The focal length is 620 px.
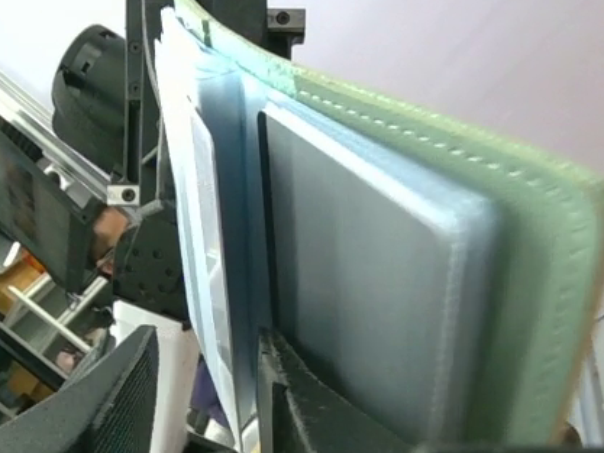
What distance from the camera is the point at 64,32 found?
0.69 metres

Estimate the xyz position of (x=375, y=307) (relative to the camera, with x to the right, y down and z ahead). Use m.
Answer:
(0.011, 0.013, 0.100)

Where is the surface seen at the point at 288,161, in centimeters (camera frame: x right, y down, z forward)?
(-0.3, -1.2, 11.9)

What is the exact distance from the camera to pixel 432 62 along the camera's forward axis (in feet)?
2.02

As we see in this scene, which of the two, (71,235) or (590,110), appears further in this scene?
(71,235)

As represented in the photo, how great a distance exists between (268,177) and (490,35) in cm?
52.2

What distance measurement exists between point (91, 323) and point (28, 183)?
4106 mm

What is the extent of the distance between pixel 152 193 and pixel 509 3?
1.436 ft

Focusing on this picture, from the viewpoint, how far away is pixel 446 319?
8.1cm

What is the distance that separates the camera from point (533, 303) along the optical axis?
7.8 cm

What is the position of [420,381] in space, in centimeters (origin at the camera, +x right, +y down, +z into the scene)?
(1.6, 2.2, 8.9)

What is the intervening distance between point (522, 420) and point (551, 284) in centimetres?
1.9

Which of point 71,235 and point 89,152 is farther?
point 71,235

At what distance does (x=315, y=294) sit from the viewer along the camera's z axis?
12.0 cm

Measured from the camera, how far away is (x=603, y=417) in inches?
23.02

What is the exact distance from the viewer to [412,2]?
59.7 cm

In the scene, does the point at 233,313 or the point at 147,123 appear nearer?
the point at 233,313

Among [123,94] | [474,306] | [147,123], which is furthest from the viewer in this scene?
[123,94]

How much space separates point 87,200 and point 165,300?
437mm

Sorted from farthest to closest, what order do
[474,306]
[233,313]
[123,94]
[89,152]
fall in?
[89,152] > [123,94] > [233,313] > [474,306]

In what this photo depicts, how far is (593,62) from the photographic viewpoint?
58.3cm

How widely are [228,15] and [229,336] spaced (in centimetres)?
15.6

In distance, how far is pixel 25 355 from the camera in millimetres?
4253
